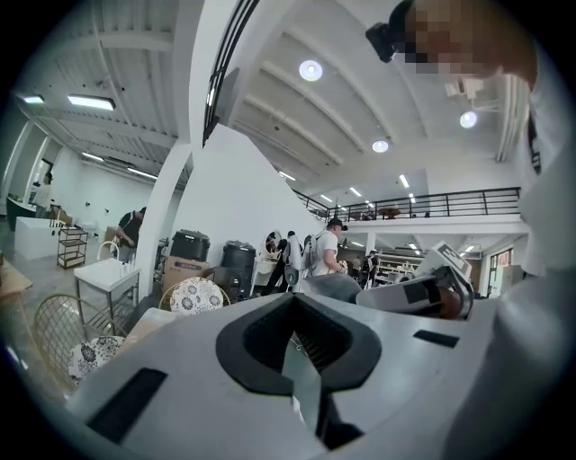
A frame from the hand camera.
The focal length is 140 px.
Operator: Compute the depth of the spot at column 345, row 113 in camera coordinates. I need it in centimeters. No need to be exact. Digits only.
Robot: 402
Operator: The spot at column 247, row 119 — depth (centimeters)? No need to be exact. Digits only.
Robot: 493
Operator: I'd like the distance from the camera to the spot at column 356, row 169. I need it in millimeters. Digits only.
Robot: 6030
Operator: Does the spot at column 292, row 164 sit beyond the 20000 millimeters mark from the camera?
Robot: no
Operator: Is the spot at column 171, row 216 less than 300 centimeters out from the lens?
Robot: no
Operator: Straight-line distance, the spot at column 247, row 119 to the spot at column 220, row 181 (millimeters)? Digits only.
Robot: 4402
